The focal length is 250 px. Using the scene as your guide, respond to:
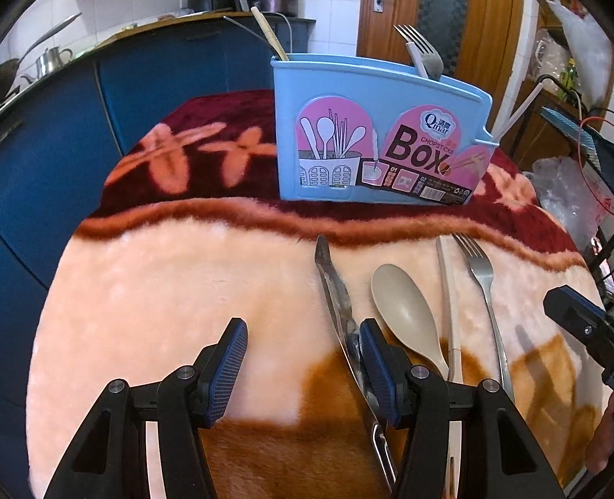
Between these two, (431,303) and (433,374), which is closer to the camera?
(433,374)

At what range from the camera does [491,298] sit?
13.7 cm

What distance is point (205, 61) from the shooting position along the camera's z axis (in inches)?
23.15

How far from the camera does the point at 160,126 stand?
11.39 inches

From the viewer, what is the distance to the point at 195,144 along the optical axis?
0.25 meters

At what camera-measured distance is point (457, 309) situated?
13.3 centimetres

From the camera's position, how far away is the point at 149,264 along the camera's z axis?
14.6 cm

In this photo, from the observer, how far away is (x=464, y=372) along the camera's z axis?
0.355 ft

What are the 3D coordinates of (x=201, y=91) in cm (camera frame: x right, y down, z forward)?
(-34.1, -51.8, 64.6)

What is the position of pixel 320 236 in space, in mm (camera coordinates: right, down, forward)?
(9, -8, 163)

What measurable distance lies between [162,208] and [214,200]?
46 millimetres

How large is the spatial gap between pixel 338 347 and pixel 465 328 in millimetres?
81

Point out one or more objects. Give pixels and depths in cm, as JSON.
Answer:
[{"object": "box", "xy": [376, 143], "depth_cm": 15.3}, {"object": "knife", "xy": [335, 293], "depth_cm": 13.4}]

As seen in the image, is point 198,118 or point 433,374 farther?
point 198,118

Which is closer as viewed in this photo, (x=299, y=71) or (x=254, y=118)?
(x=299, y=71)

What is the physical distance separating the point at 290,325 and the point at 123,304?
110mm

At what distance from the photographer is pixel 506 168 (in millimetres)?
265

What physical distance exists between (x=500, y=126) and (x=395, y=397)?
0.733 feet
